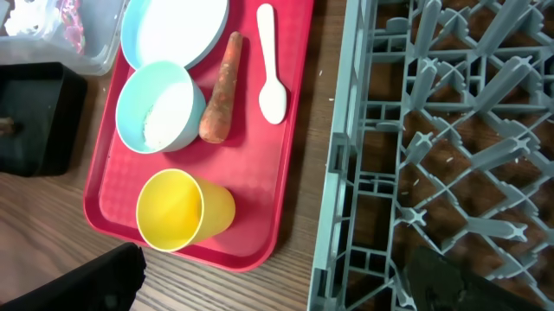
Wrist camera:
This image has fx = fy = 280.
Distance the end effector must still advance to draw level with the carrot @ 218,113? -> approx. 9.3 inches
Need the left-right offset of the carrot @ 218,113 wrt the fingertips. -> left 2.5 inches
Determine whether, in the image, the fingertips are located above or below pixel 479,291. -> above
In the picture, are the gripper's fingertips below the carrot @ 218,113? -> yes
